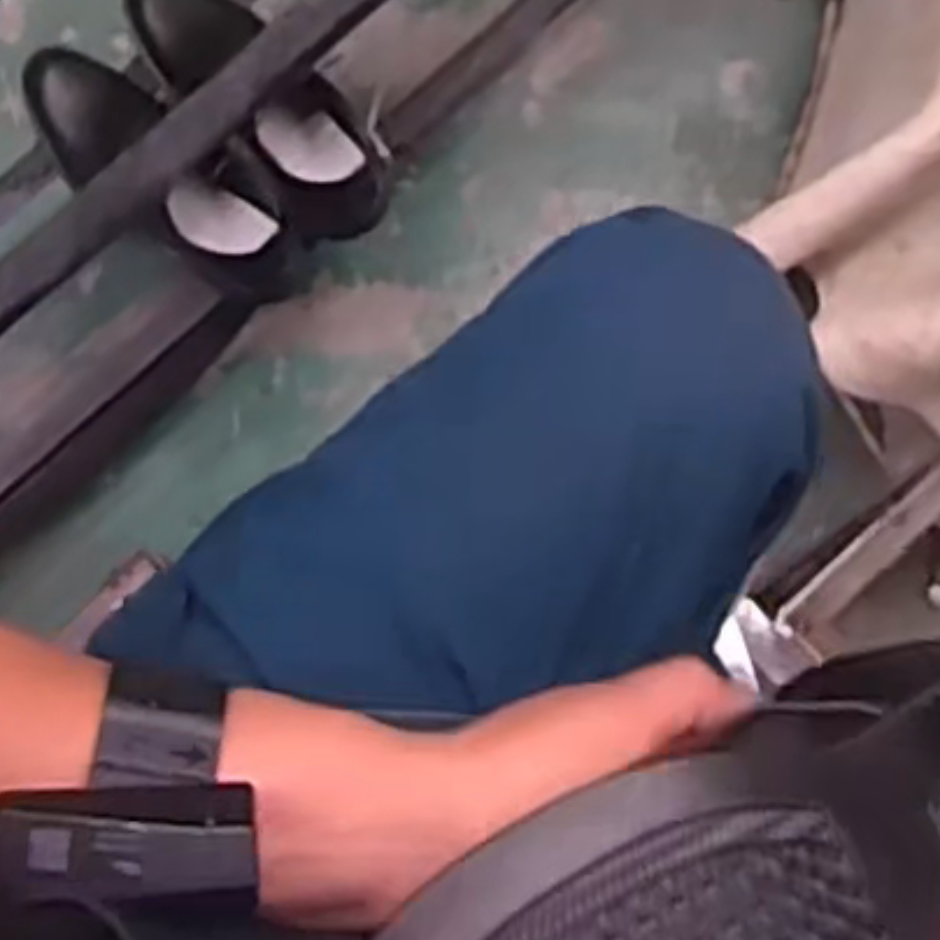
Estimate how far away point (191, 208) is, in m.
1.12
